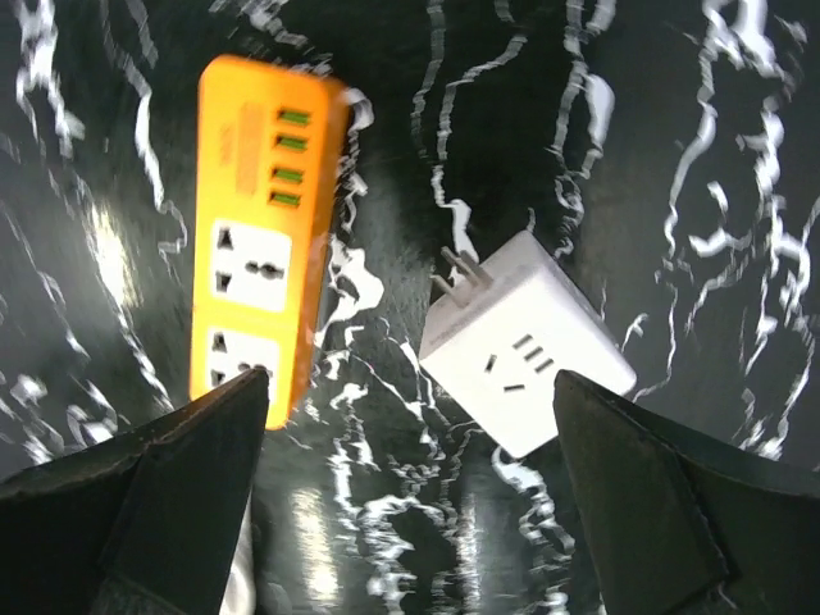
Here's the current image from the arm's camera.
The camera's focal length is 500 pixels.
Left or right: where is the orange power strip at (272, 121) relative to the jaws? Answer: Left.
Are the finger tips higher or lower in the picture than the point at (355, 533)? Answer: Higher.
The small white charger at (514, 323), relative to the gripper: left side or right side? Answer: Right.
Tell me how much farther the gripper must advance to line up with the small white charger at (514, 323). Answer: 32 mm.
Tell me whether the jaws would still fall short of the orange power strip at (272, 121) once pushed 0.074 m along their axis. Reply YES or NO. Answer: YES.
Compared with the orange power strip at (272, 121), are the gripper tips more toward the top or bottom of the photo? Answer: Bottom.
